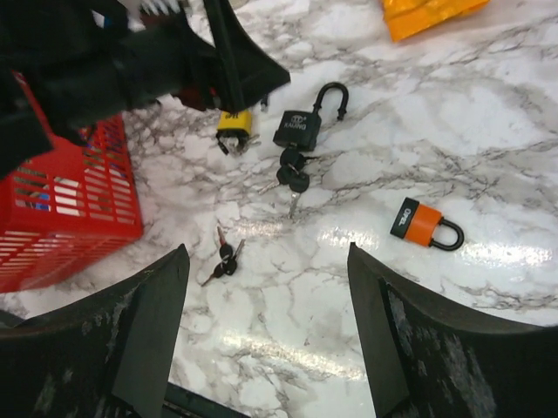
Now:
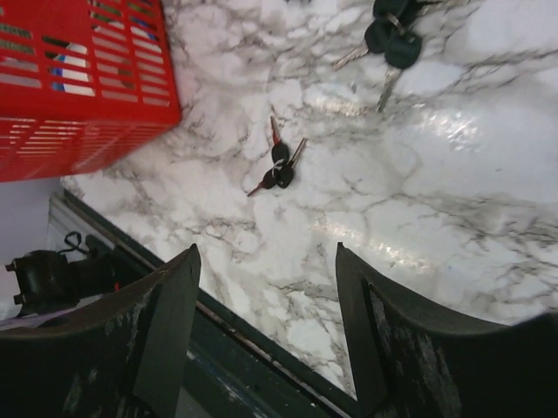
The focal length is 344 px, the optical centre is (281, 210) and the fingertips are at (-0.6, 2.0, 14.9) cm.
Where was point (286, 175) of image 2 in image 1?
[231, 266]
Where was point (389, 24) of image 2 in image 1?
[290, 169]
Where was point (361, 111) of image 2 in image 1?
[279, 218]
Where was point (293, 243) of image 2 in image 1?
[239, 317]
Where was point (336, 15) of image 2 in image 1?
[258, 163]
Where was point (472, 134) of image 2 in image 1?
[343, 227]
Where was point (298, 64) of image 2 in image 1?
[235, 191]
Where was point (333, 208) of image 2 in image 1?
[267, 285]
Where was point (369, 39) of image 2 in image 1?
[279, 176]
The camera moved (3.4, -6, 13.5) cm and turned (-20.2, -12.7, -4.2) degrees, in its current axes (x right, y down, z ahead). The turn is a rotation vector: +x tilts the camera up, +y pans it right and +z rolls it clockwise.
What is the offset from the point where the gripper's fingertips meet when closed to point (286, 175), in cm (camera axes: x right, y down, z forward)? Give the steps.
In image 1: (231, 266)
Lens distortion: small
With the camera's turn undone = (231, 266) rotated by (20.2, 12.7, 4.2) degrees = (309, 142)
Shift in y = 142 - 175 = -33 px
Pixels from centre = 142 - 210 = -68 px
Depth = (focal length * move down - pixels from centre * move ahead) / shift = (344 * (-6) - (-68) * 13.5) / (-33) = (-2064 - (-918)) / (-33) = -1146 / (-33) = 34.7 cm
Right of the camera = (x - centre x) * depth / focal length = (286 - 281) * 34.7 / 344 = 0.5 cm
Down from the camera = (y - centre y) * depth / focal length = (175 - 210) * 34.7 / 344 = -3.5 cm
From the fingertips = (right, down, depth) - fingertips = (0.5, -3.5, 34.7) - (-0.6, 2.0, 14.9) = (1.1, -5.5, 19.8) cm
Between the fingers? no
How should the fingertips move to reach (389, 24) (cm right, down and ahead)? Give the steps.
In image 1: (290, 169)
Lens distortion: small, but the parallax is too slight for a reliable depth
Depth by eye: about 27.0 cm
Right of the camera: about 8.6 cm
Down from the camera: about -14.8 cm
From the fingertips = (right, down, depth) - fingertips = (8.6, -14.8, 27.0) - (-0.6, 2.0, 14.9) = (9.2, -16.8, 12.1) cm
Between the fingers? no
